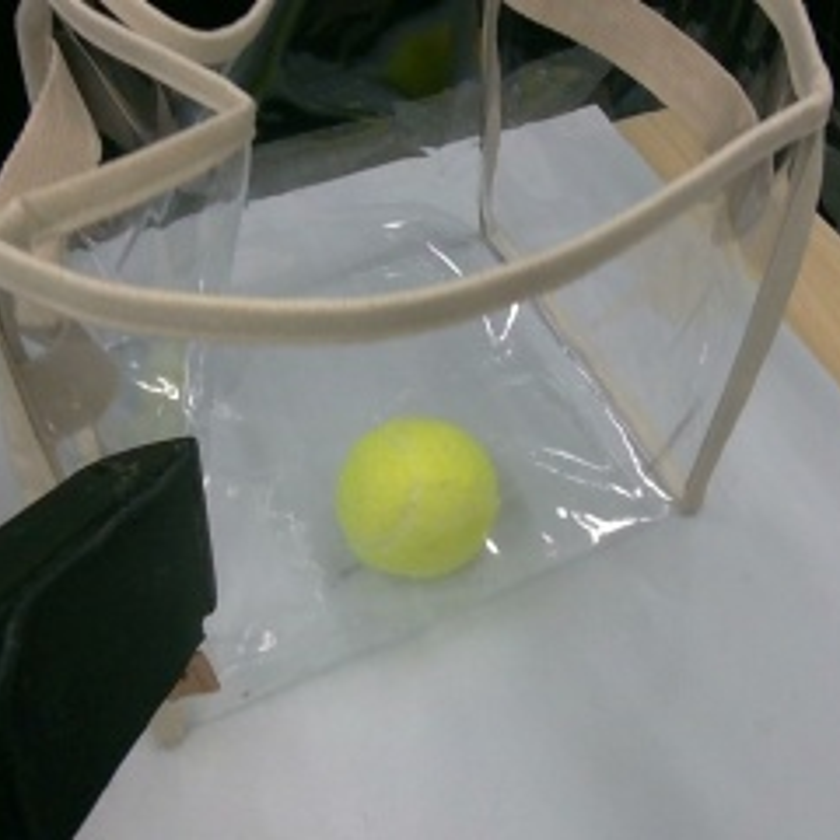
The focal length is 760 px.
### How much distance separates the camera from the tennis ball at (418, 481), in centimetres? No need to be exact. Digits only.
29

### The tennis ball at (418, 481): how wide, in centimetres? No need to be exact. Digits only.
7

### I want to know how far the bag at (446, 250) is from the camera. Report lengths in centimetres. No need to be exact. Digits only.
44

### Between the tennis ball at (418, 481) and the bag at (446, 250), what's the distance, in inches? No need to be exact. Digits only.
8

